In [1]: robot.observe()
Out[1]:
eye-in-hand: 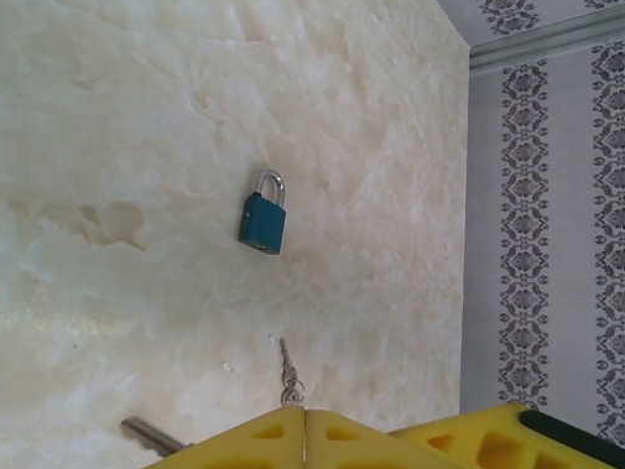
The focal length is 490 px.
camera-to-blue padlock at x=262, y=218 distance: 35.9 centimetres.
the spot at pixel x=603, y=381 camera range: 67.2 centimetres.
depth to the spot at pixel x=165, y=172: 30.5 centimetres.
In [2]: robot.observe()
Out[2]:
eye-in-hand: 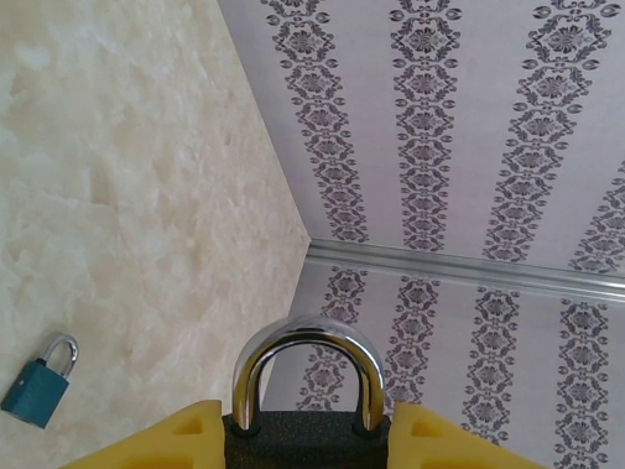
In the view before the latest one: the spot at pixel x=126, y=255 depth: 28.0 centimetres.
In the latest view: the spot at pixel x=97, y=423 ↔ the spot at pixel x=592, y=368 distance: 71.6 centimetres.
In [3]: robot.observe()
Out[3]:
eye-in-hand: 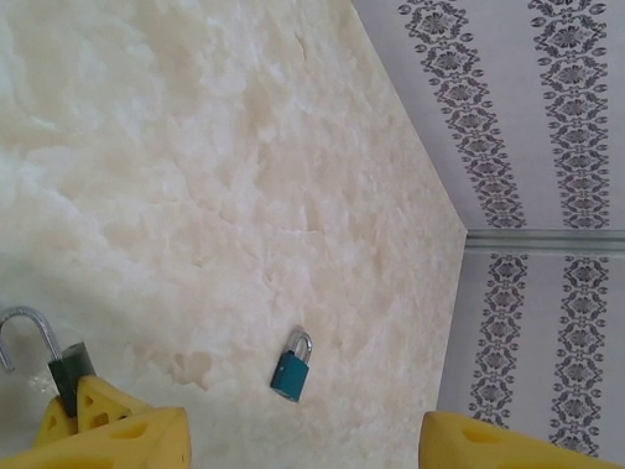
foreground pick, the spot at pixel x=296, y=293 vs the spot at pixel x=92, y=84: The spot at pixel x=92, y=84.
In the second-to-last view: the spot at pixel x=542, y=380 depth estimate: 76.1 centimetres.
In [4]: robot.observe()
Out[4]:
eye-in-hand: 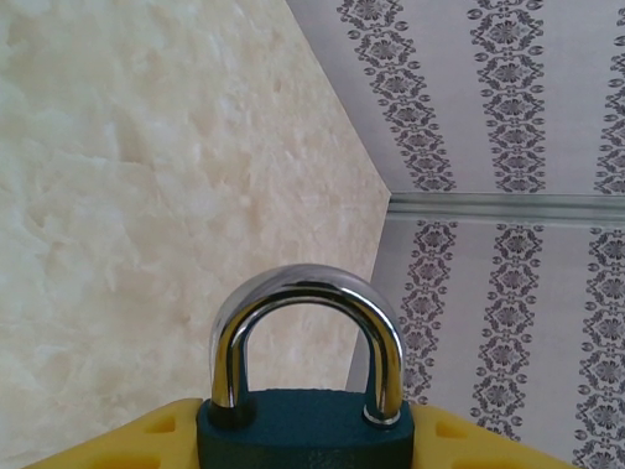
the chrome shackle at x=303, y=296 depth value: 8.1 centimetres.
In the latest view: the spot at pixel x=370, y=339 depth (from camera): 8.4 centimetres.
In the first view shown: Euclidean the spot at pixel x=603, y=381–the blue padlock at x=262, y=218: 58.2 centimetres.
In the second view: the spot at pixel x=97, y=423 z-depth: 39.2 centimetres.
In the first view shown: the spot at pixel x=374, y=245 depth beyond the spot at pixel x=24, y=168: 28.6 centimetres.
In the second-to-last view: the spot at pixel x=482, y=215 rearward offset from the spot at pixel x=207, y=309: 57.1 centimetres.
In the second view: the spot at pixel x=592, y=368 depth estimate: 75.4 centimetres.
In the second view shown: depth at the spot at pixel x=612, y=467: 68.2 centimetres.
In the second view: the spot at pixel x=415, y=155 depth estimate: 67.4 centimetres.
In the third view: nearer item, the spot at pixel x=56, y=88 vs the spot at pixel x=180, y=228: The spot at pixel x=56, y=88.
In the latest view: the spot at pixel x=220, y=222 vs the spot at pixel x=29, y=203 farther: The spot at pixel x=220, y=222.
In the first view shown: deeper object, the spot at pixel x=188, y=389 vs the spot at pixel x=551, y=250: The spot at pixel x=551, y=250.
